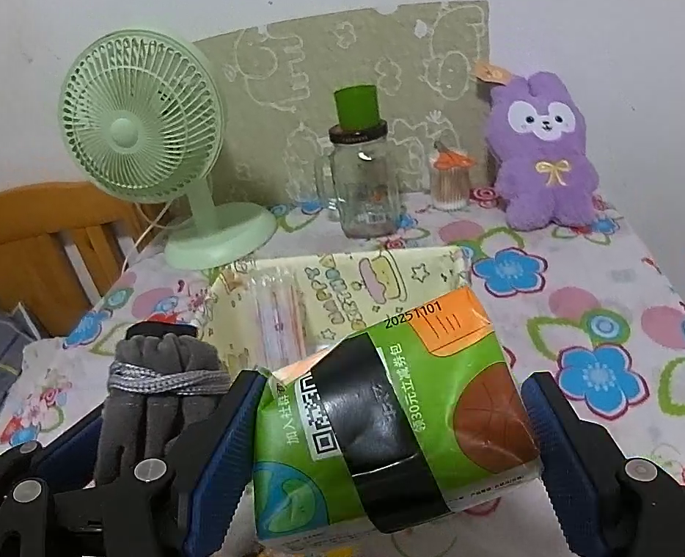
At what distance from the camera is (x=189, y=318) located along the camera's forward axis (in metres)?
0.488

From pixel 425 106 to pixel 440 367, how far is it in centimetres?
57.1

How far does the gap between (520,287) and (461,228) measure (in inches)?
5.58

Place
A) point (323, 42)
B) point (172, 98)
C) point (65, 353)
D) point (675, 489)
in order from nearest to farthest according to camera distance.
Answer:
1. point (675, 489)
2. point (172, 98)
3. point (65, 353)
4. point (323, 42)

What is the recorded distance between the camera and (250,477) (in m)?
0.100

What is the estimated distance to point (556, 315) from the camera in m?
0.385

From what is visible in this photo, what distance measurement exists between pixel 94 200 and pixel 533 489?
0.788 metres

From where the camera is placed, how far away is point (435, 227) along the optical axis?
1.848 feet

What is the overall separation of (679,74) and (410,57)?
0.422m

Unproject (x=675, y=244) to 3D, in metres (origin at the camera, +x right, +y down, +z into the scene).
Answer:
(0.588, -0.058, 0.643)

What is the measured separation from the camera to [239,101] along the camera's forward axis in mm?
634

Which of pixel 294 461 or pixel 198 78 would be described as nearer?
pixel 294 461

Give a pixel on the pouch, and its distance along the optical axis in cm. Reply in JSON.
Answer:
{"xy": [158, 392], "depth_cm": 12.2}

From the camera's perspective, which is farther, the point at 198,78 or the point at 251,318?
the point at 198,78

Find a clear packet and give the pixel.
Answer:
[279,319]

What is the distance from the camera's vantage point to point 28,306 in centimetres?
91.1

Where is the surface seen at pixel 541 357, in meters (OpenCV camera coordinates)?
(0.164, 0.067, 0.346)

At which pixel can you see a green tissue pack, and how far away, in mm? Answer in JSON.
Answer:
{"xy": [400, 422], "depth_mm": 100}

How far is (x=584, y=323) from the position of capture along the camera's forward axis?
1.207 feet

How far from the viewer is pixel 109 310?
0.533 metres

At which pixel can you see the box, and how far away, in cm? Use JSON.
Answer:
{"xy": [385, 268], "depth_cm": 34.5}
